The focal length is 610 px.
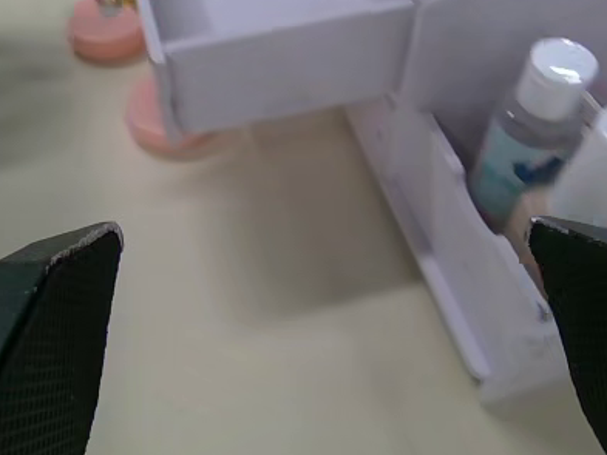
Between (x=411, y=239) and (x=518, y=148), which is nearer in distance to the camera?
(x=518, y=148)

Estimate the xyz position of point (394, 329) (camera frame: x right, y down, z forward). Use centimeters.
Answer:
(4.1, 4.6, 28.3)

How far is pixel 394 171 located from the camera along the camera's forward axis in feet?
0.99

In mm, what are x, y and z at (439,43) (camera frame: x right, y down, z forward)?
(54, -72, 237)

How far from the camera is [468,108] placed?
275 mm

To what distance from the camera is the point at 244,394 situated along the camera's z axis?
263 millimetres

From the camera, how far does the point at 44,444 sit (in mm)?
69

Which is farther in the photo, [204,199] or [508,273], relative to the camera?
[204,199]

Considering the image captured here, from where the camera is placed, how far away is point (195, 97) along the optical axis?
0.23 meters

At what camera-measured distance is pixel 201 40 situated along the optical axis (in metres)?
0.21

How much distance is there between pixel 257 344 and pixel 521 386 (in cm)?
11.1

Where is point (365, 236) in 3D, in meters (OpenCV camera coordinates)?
(0.031, 0.004, 0.308)

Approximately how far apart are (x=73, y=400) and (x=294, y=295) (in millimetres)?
214

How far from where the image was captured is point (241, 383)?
26.6 cm

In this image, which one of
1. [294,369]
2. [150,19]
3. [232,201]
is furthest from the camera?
[232,201]

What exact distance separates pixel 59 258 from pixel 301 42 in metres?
0.17

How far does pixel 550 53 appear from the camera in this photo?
21.4 centimetres

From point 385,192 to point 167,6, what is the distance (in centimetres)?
14.2

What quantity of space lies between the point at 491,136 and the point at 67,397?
209 millimetres

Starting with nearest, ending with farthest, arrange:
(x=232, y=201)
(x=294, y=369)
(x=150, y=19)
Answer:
(x=150, y=19)
(x=294, y=369)
(x=232, y=201)

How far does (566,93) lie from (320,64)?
0.09m

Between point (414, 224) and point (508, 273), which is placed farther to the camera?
point (414, 224)

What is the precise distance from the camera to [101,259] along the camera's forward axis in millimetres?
93
